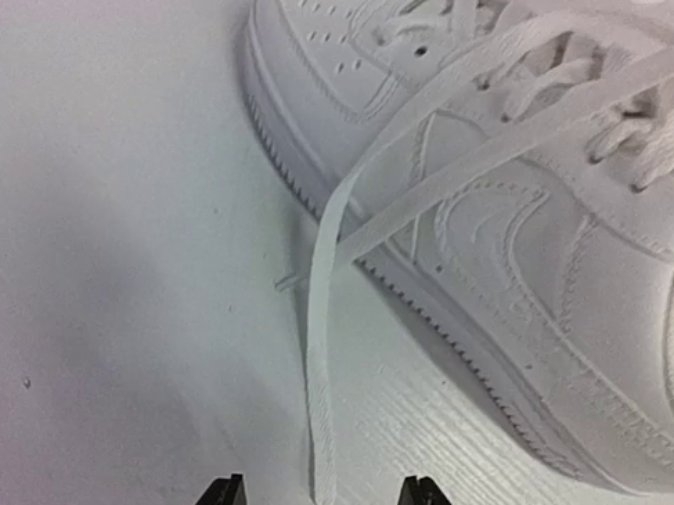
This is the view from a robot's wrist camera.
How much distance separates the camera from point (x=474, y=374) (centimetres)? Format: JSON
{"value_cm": 18.0}
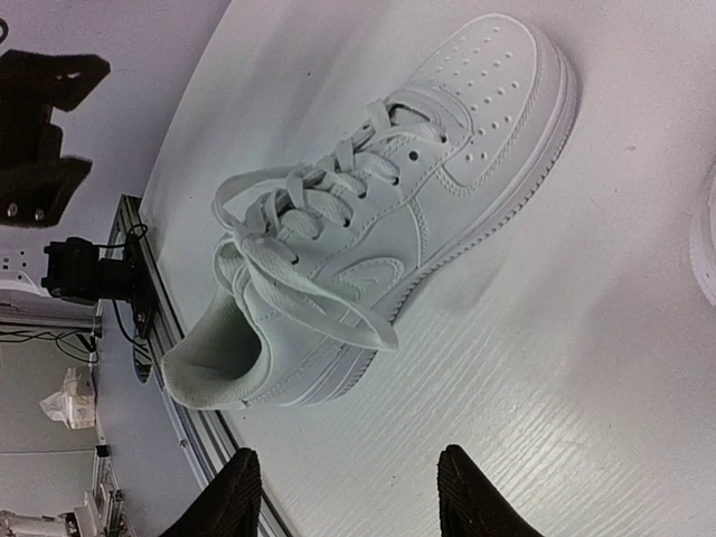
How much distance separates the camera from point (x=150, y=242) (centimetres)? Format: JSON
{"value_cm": 56.9}
